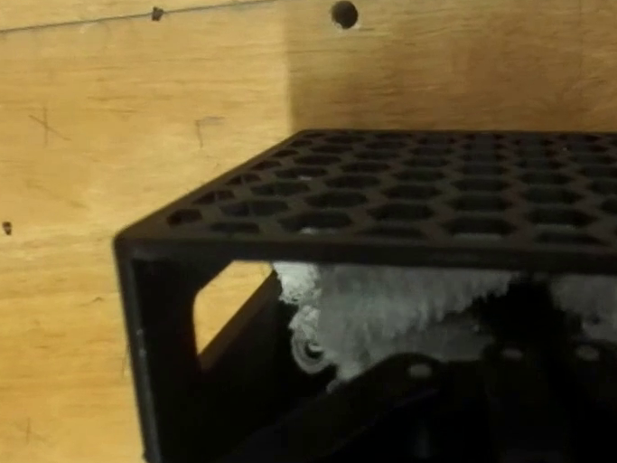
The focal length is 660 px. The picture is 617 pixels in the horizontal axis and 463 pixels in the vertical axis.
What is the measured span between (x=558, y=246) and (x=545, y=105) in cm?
12.9

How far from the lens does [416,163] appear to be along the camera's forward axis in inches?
7.21

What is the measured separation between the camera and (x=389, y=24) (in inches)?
9.10

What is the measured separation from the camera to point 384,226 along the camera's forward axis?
0.417 ft

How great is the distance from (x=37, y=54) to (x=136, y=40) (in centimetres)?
4.2

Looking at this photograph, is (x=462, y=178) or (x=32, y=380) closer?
(x=462, y=178)

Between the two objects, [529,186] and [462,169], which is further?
[462,169]

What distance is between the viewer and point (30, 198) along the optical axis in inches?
11.46

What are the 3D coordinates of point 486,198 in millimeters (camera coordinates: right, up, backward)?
(39, 7, -142)

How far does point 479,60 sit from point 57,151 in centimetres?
17.0

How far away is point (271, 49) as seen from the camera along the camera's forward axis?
245 millimetres

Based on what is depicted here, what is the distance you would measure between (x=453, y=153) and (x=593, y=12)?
7.6 cm

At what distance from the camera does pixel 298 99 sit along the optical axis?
0.248 metres

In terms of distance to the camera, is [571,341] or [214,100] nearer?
[571,341]

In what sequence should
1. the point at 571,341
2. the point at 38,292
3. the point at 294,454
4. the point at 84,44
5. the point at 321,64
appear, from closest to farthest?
the point at 294,454 → the point at 571,341 → the point at 321,64 → the point at 84,44 → the point at 38,292

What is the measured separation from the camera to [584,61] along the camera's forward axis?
0.714ft

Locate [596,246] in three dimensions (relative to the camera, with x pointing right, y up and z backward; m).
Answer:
(0.050, -0.003, -0.111)

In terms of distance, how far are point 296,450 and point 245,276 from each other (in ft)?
0.588

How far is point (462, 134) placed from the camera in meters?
0.224

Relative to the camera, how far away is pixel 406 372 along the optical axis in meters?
0.117

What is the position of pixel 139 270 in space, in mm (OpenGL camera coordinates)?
(-33, -8, -137)

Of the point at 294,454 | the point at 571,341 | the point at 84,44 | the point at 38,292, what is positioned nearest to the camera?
the point at 294,454

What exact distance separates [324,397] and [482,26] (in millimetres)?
159
